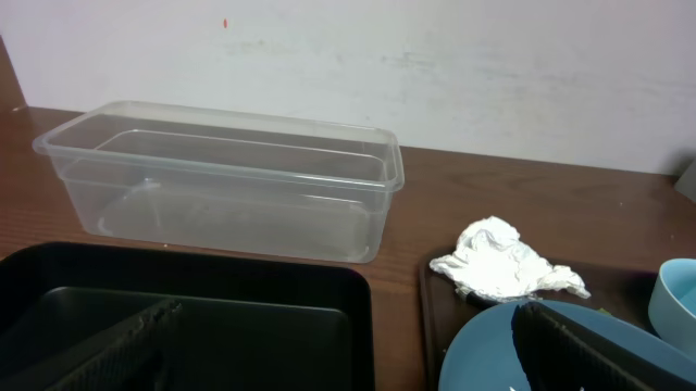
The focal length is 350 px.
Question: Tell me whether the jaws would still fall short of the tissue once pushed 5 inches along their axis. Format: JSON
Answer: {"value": true}

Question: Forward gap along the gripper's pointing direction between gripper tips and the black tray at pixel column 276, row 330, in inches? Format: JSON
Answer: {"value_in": 5.2}

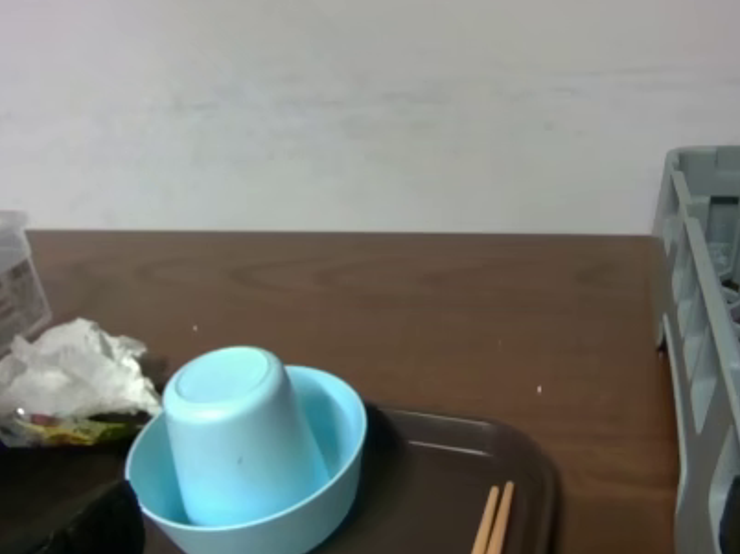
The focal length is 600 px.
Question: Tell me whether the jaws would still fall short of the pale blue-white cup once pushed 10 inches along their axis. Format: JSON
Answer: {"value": false}

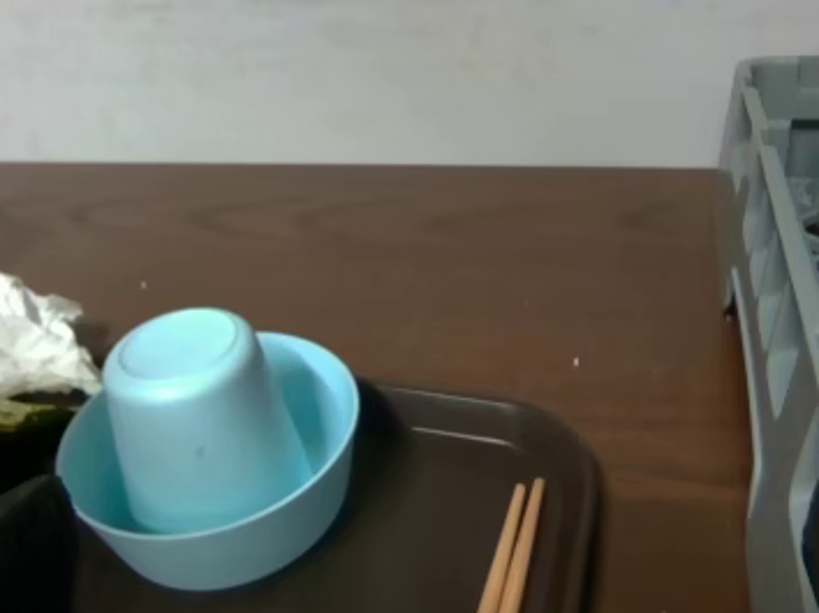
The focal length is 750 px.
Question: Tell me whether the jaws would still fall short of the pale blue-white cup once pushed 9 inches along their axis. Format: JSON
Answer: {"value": false}

